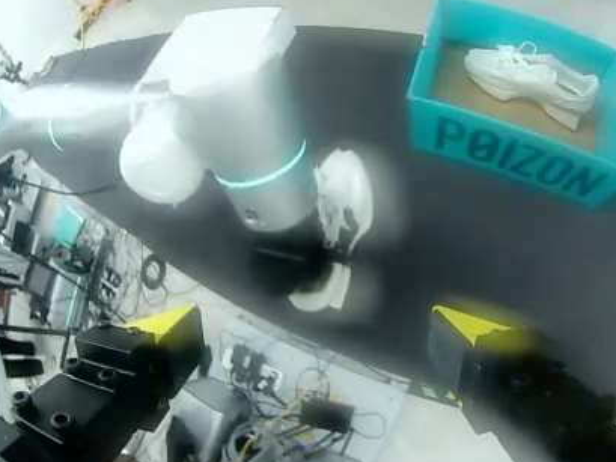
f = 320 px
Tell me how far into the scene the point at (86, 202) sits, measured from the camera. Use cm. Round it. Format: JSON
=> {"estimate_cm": 86}
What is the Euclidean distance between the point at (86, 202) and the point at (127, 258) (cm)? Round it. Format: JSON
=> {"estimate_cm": 100}
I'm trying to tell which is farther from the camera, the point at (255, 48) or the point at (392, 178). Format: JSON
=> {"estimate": "point at (392, 178)"}
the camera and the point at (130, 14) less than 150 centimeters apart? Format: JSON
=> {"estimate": false}
